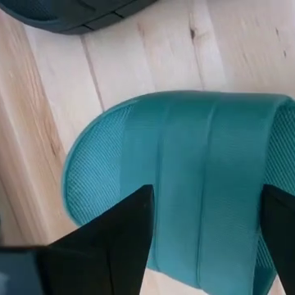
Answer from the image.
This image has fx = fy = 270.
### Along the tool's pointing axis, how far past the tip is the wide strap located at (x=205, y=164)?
0.7 cm

